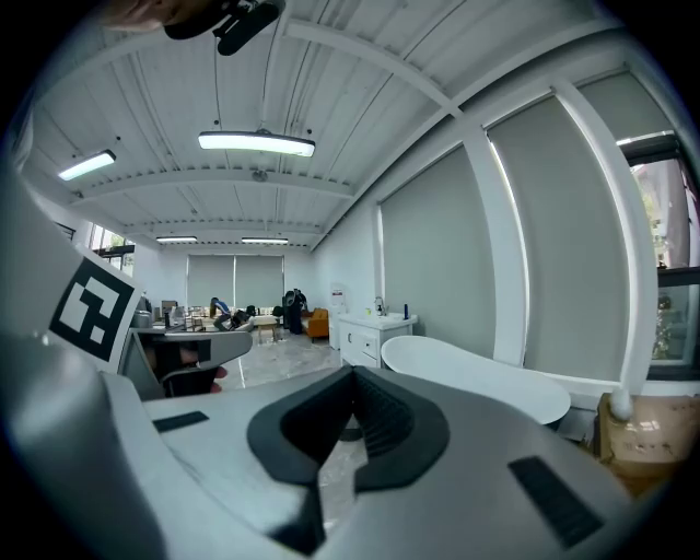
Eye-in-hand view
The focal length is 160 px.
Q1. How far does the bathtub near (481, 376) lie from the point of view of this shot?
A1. 97 cm

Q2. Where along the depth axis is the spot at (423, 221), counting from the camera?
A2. 176 cm

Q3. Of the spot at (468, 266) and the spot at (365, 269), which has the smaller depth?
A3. the spot at (468, 266)

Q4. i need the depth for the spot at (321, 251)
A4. 495 cm

